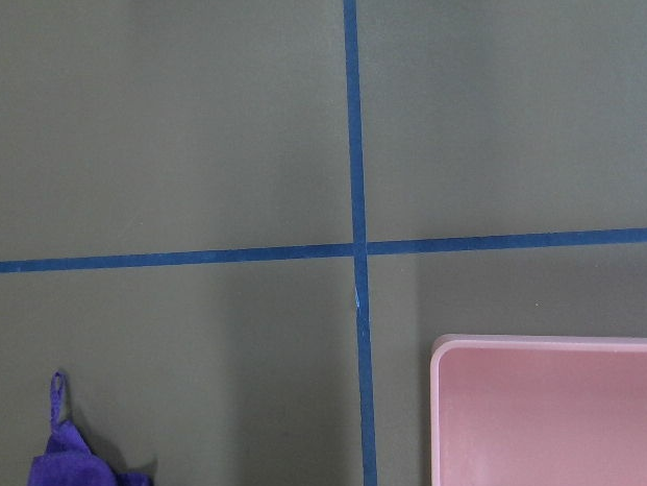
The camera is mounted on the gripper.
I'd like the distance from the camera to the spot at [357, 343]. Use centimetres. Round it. 37
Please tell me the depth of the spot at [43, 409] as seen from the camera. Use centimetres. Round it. 40
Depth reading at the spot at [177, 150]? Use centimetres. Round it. 40
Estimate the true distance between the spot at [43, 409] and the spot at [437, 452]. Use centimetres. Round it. 33
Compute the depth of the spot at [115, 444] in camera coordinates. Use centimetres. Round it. 39
